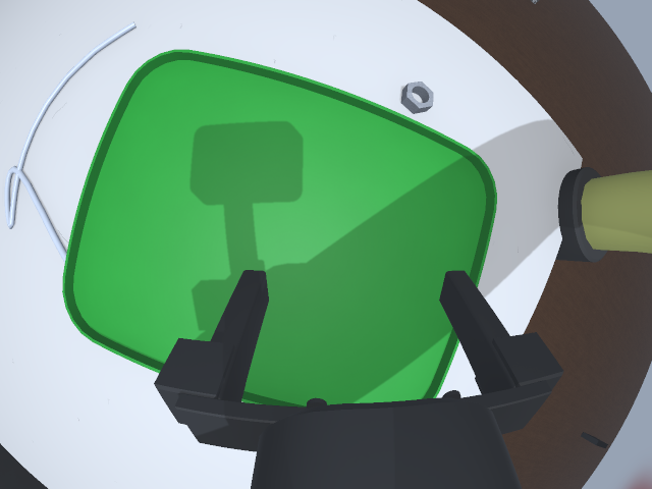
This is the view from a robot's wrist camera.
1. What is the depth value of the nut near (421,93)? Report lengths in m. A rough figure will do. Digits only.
0.17
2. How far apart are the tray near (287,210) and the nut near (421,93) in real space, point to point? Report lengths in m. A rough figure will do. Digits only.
0.12
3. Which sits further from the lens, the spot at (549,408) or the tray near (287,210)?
spot at (549,408)
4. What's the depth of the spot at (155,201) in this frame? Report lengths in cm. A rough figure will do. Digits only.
15
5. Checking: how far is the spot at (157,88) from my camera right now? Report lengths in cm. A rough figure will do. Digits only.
15
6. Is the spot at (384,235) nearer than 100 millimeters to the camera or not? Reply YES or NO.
NO
